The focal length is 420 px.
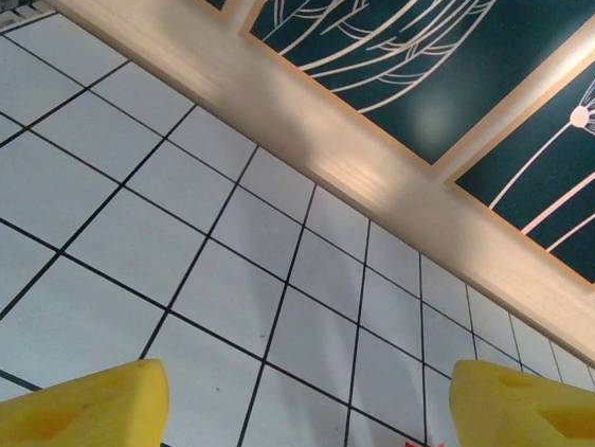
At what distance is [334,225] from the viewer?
1.891 feet

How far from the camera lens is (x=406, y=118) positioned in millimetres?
561

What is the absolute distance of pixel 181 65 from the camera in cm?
56.8

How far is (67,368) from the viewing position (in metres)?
0.30

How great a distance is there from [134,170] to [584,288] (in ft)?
2.32

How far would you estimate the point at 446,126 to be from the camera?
558 millimetres

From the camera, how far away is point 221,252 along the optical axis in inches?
17.25

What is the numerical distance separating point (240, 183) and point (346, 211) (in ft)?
0.56

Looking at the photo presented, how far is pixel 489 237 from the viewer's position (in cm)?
65.0

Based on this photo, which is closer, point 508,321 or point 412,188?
point 412,188

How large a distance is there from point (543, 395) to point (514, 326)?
697 mm

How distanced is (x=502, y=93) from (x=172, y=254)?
0.44 m

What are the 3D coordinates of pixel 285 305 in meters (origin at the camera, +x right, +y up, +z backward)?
(-0.013, -0.087, -0.442)

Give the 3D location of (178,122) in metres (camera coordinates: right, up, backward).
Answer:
(-0.150, 0.127, -0.528)

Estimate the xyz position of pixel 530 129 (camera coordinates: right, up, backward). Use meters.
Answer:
(0.305, 0.122, -0.540)

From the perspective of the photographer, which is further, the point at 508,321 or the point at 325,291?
the point at 508,321

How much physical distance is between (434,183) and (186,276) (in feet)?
1.27

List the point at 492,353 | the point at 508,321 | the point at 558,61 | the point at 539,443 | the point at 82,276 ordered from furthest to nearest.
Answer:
the point at 508,321 → the point at 492,353 → the point at 558,61 → the point at 82,276 → the point at 539,443

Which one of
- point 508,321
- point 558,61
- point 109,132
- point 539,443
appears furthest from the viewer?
point 508,321

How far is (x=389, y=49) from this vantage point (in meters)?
0.51

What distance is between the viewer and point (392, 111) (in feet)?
1.83

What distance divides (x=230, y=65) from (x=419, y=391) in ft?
1.54

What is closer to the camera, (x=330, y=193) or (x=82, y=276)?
(x=82, y=276)
